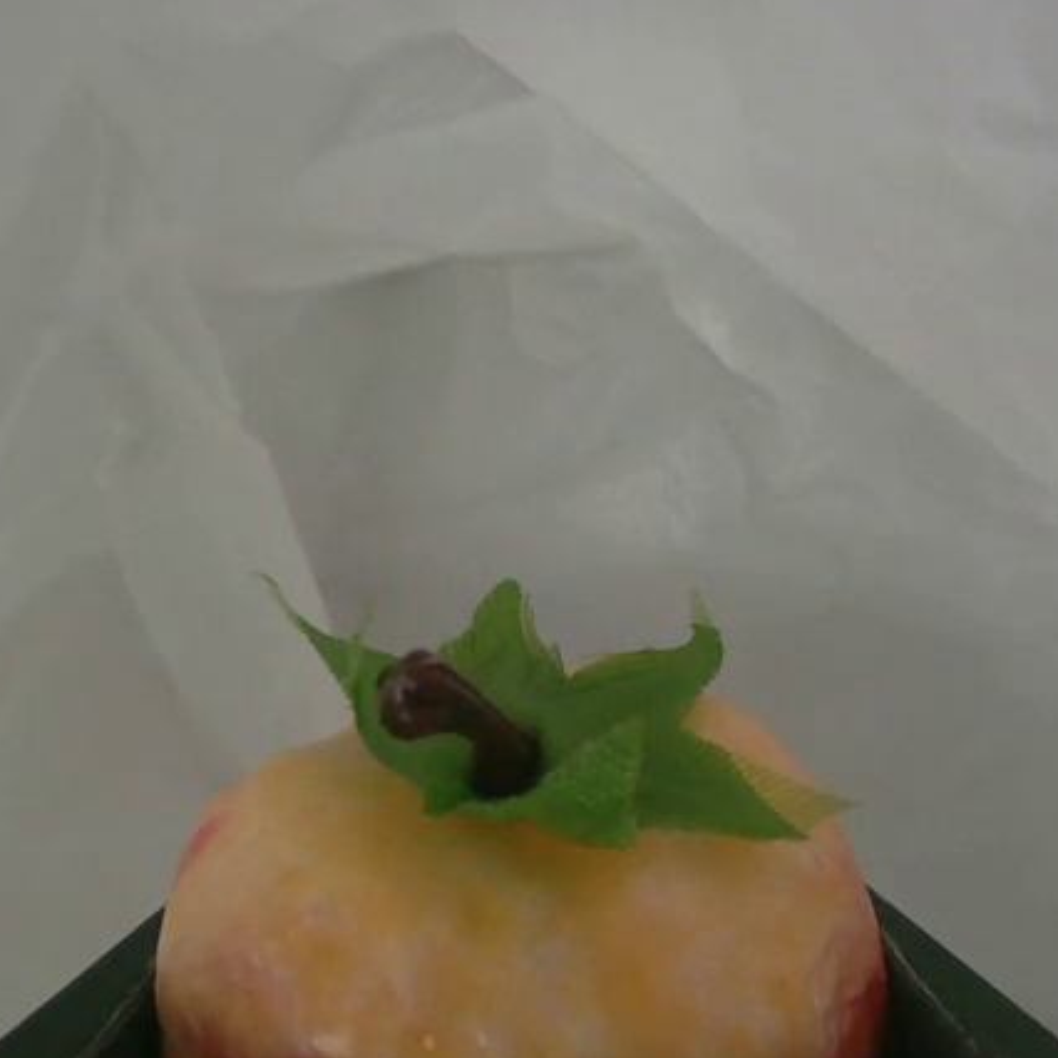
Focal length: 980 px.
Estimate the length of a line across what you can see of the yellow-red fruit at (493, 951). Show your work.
Real size ≈ 5.5 cm
Endpoints: (160, 951), (880, 951)
Size in pixels = 880 - 160 = 720 px
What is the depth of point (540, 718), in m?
0.077
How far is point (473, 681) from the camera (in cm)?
8.0
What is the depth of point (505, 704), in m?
0.078
